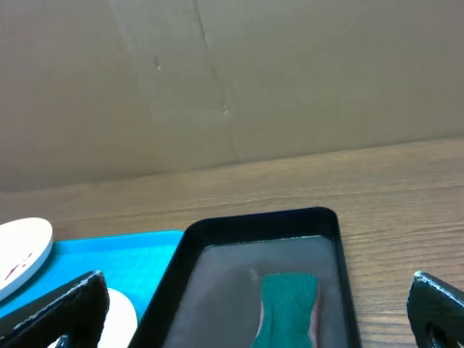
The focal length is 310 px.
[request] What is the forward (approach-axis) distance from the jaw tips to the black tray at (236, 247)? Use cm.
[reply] 25.5 cm.
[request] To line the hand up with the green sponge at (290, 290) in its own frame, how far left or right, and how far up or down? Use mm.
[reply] 30 mm to the right and 145 mm down.
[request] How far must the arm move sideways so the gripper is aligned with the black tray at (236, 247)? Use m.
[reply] 0.027 m to the left.
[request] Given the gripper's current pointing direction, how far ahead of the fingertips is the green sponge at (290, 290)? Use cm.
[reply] 14.4 cm.
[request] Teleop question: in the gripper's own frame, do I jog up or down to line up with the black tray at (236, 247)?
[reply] Down.
